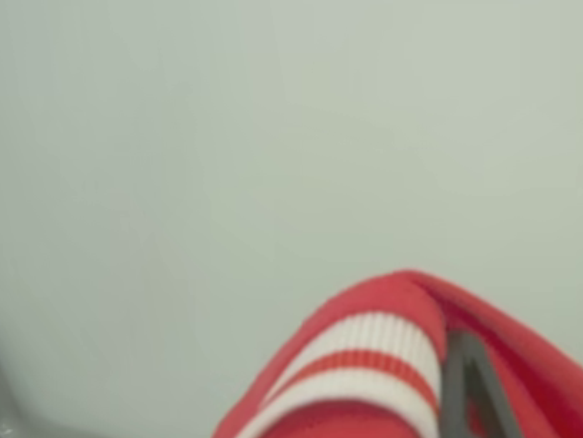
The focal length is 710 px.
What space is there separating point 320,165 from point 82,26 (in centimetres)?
26.0

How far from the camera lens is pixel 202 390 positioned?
0.840 meters

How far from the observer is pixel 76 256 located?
84.1 centimetres

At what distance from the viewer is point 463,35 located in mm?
564

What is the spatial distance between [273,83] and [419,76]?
0.134 metres

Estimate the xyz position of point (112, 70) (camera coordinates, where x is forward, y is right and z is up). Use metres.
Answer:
(0.725, -0.166, 0.136)

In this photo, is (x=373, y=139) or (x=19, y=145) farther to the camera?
(x=19, y=145)

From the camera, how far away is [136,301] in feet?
2.718

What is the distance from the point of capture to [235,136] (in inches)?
27.23

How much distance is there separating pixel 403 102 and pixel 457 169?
0.072 metres

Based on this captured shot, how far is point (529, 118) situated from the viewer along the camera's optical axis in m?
0.563

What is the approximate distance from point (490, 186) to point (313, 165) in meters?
0.165

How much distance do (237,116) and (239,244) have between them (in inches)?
5.12

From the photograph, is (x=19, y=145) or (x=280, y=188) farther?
(x=19, y=145)

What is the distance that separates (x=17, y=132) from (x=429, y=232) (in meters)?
0.455

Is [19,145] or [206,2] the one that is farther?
[19,145]

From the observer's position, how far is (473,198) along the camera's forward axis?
0.608m

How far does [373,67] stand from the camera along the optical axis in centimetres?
60.8

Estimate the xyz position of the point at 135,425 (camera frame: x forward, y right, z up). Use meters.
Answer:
(0.913, -0.201, -0.266)

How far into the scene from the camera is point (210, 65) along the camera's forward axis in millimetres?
674

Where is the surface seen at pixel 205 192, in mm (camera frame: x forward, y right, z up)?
(732, -84, 24)
